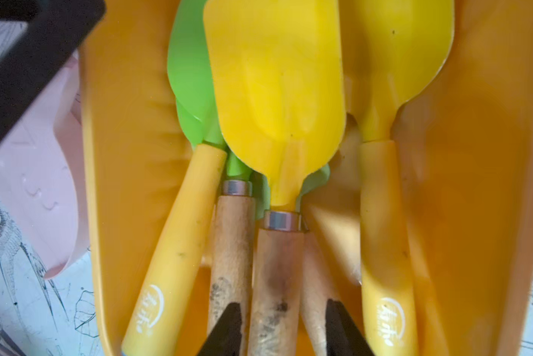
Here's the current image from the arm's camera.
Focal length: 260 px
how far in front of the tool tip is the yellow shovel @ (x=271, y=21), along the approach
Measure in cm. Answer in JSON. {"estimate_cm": 5.4}
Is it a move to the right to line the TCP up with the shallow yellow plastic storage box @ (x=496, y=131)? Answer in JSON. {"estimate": true}
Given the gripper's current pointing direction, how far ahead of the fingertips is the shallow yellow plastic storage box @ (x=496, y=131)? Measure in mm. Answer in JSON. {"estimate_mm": 18}
